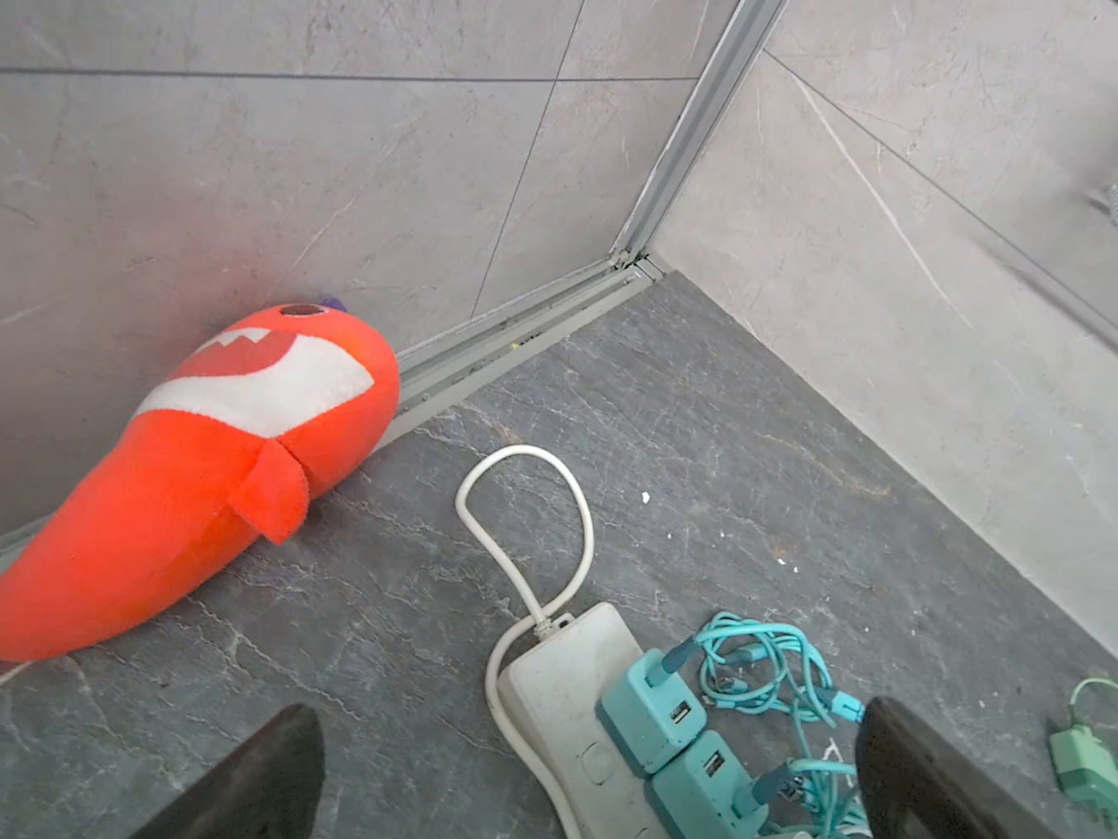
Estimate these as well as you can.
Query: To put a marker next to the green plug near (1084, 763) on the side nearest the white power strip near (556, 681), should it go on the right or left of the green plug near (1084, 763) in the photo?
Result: left
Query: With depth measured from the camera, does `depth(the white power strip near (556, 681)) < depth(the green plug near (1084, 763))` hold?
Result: yes
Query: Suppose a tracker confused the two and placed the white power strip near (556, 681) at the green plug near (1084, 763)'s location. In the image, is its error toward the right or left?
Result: right
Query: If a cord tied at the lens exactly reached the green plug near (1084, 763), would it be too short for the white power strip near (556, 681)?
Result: no
